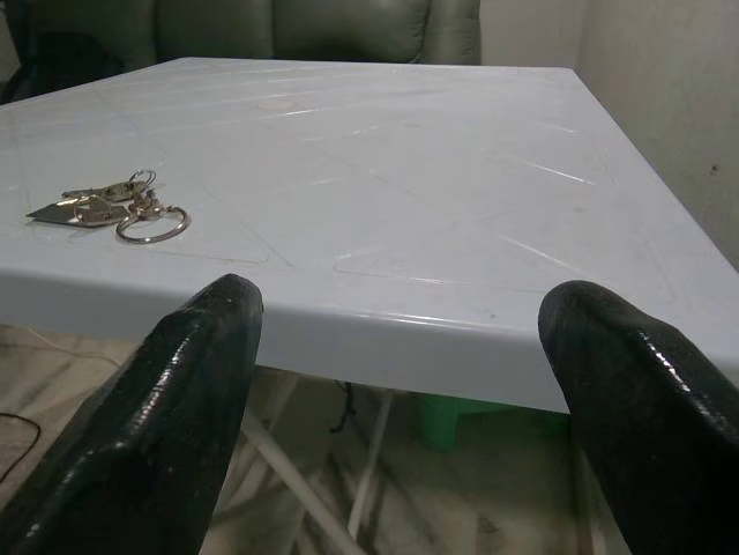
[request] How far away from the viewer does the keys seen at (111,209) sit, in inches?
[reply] 12.4 inches.
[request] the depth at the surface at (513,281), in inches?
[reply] 9.2 inches.
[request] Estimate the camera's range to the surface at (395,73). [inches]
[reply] 32.3 inches.
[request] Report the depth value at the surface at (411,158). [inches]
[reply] 16.2 inches.
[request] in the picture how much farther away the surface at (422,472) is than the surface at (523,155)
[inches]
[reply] 20.6 inches.
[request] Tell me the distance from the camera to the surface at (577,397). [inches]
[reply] 3.4 inches.
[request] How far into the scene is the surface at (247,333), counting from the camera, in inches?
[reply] 3.6 inches.
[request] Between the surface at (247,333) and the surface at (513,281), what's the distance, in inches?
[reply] 6.7 inches.
